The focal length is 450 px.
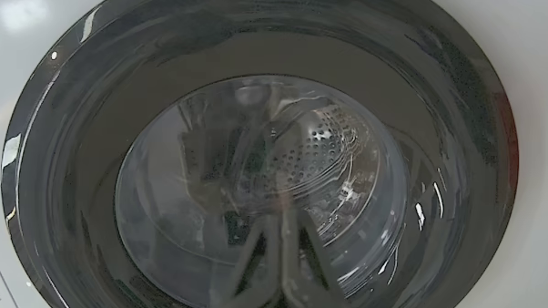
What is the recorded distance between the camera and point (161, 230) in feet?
1.643

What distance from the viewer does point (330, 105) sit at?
1.484 feet

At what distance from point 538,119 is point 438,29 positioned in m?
0.165

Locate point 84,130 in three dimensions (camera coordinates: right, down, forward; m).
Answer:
(-0.169, -0.020, 0.402)

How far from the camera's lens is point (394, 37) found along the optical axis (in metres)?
0.389

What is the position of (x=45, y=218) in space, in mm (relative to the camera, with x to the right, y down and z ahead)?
(-219, 62, 429)

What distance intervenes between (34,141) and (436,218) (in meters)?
0.400

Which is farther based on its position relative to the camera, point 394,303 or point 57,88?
point 394,303

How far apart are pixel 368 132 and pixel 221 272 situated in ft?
0.812

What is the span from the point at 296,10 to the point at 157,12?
10.9cm

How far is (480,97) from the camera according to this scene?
0.421 metres

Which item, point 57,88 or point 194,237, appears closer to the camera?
point 57,88

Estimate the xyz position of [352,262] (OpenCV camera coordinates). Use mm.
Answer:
(94, 130, 527)

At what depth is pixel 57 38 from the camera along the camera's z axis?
0.378 m

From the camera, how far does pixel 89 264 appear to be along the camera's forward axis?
0.468m

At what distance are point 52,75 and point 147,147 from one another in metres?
0.107

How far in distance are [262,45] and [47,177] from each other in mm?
229

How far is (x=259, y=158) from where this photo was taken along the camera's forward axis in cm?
48.2

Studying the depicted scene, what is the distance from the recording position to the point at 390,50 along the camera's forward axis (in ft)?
1.305

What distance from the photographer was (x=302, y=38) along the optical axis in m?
0.388
